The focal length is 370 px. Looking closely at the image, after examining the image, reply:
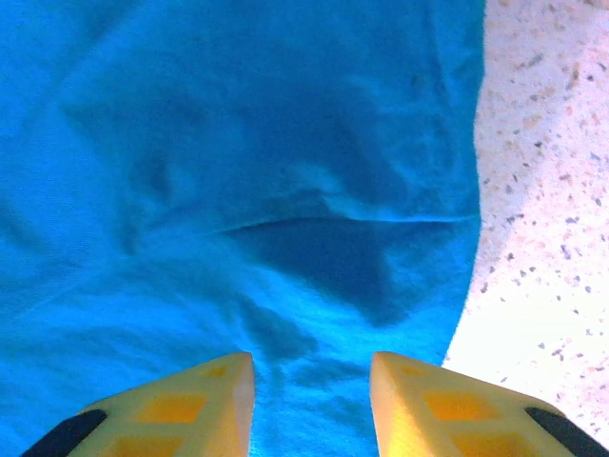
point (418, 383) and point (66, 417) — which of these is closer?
point (418, 383)

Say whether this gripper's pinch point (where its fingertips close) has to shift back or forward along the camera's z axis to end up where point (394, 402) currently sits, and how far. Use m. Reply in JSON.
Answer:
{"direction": "back", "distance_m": 0.023}

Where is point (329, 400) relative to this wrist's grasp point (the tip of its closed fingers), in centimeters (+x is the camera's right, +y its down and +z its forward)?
(0.7, 2.5, 3.9)

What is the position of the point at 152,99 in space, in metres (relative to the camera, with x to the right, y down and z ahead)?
(-0.046, -0.040, 0.112)

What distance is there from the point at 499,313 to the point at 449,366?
0.025 meters

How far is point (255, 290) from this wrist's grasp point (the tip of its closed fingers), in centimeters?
3.8

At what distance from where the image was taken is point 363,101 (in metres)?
0.108

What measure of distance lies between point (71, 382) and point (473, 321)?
0.478ft

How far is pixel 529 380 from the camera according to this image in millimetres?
129

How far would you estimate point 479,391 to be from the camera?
0.069m

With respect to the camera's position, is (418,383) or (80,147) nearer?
(418,383)

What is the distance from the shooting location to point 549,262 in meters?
0.119

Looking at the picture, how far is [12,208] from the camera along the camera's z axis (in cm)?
12.2

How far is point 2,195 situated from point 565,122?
0.586ft

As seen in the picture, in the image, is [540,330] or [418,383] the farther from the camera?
[540,330]

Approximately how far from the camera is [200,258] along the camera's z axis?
0.398 ft

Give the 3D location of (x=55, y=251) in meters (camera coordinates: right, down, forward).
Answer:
(-0.084, 0.007, 0.124)

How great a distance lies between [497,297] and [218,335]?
0.095 meters

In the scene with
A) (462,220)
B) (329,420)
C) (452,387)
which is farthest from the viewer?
(329,420)

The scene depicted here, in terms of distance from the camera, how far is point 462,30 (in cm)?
10.4

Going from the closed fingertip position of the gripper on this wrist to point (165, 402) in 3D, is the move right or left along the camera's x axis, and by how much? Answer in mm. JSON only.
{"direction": "left", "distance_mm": 28}

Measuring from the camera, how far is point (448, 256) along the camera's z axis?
11.4 cm

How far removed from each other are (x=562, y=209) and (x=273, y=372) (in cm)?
10.9

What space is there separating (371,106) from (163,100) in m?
0.062

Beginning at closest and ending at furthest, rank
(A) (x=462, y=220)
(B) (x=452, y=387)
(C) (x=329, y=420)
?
(B) (x=452, y=387), (A) (x=462, y=220), (C) (x=329, y=420)

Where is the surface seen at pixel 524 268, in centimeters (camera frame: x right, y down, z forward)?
(7.1, 1.2, 12.0)

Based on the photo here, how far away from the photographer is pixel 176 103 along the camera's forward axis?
4.40 inches
